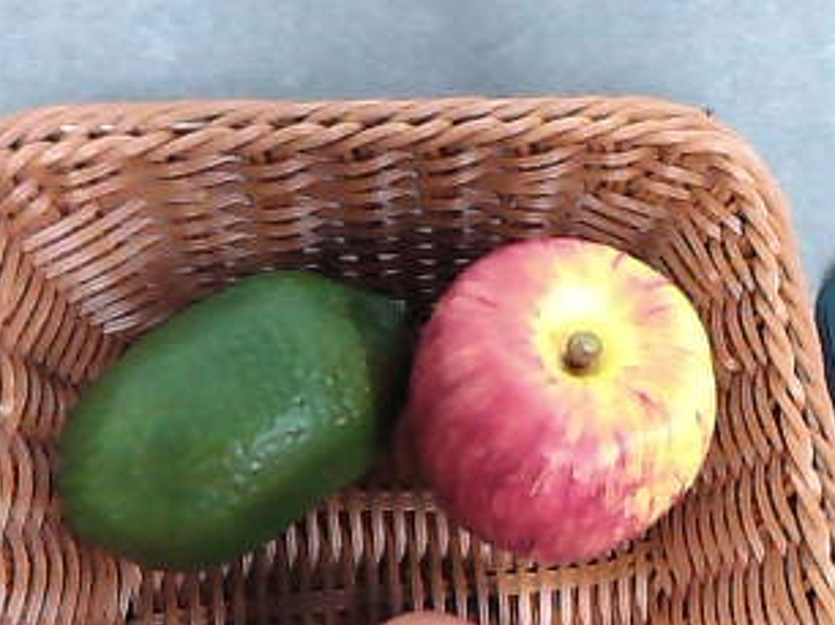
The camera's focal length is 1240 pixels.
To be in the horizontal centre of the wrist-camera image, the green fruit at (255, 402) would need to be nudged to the right.
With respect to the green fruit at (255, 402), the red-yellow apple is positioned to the right in the frame.
